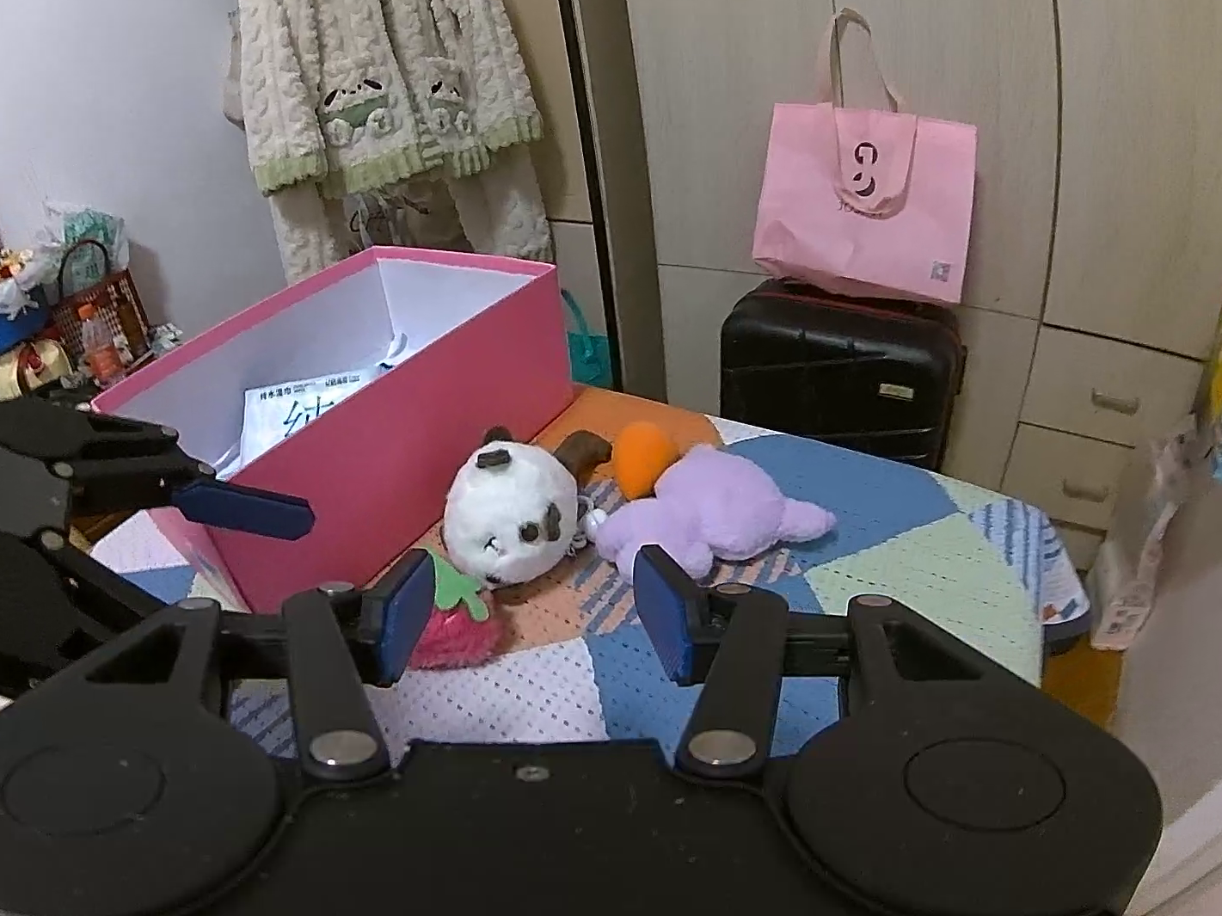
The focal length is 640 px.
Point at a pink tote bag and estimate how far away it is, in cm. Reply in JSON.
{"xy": [868, 196], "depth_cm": 76.4}
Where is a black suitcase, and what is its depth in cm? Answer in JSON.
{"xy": [863, 375], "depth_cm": 78.8}
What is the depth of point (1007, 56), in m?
0.608
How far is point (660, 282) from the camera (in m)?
1.181
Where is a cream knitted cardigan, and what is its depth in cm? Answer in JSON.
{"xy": [361, 91], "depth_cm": 96.2}
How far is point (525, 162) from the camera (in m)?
1.291
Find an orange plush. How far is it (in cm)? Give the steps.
Position in the image: (643, 452)
Endpoints: (618, 485), (661, 428)
Span in pixels = √((661 − 618)² + (485 − 428)²) = 71 px
Physical span ≈ 4.4 cm
Depth = focal length × physical span ÷ span in pixels = 640 × 4.4 ÷ 71 = 39.7 cm
